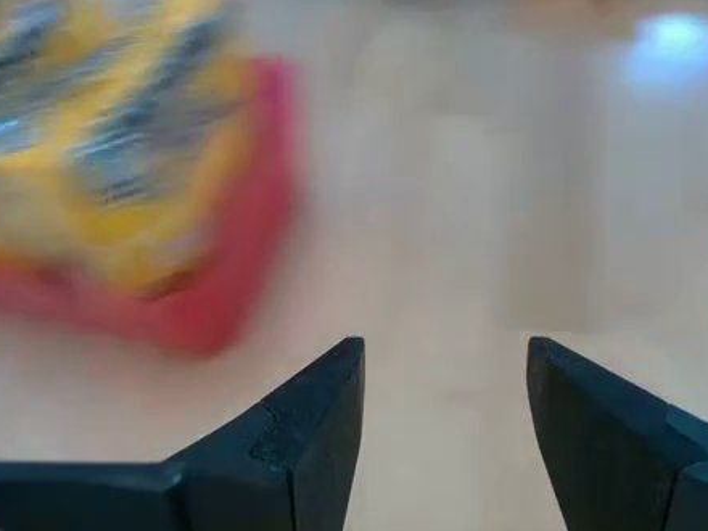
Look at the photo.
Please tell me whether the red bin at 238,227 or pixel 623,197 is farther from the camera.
Of the red bin at 238,227 and pixel 623,197, the more remote from the camera is pixel 623,197.
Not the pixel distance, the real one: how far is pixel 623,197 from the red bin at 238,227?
Between pixel 623,197 and the red bin at 238,227, the distance is 19.7 centimeters.
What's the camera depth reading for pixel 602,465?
From the viewpoint of this photo, pixel 602,465 is 7.1 centimeters away.
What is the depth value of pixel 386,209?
Pixel 386,209 is at a depth of 27.1 centimeters.
